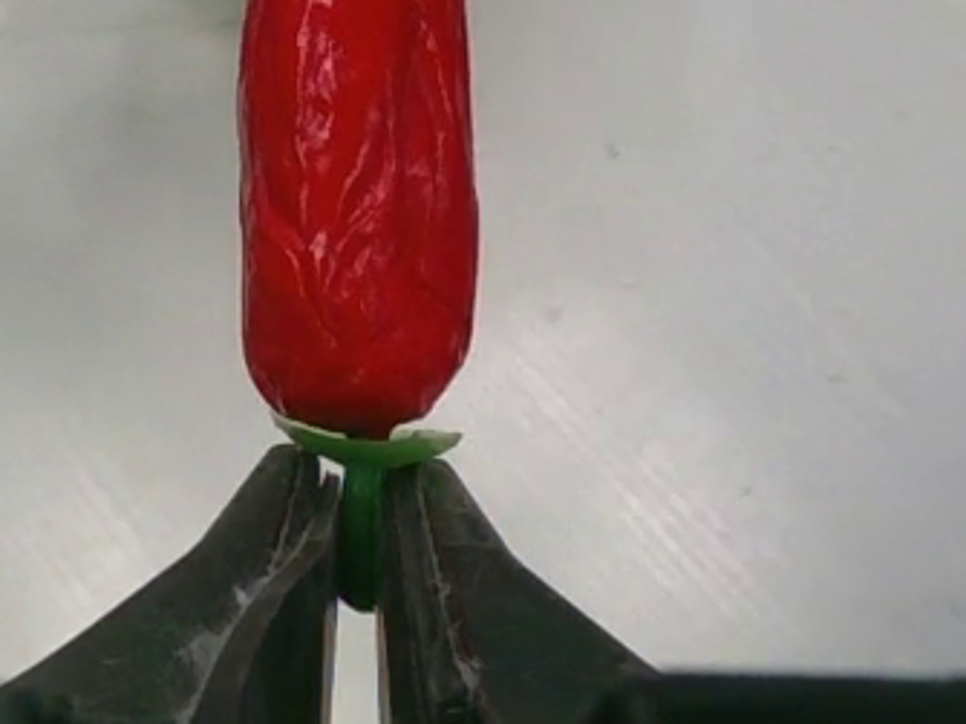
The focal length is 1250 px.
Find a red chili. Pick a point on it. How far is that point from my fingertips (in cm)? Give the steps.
Where the fingertips would meet: at (358, 468), depth ≈ 14.9 cm
Red chili: at (350, 73), depth ≈ 12.7 cm
Forward = object depth - fingertip depth = 12.7 - 14.9 = -2.2 cm
Right of the fingertips ≈ 0.0 cm
Down from the fingertips ≈ -4.3 cm
Total distance = √(forward² + right² + down²) = √((-2.2)² + 0.0² + (-4.3)²) = 4.8 cm
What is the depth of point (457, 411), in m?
0.416
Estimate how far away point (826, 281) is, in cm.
40.8
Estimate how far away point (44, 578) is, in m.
0.423
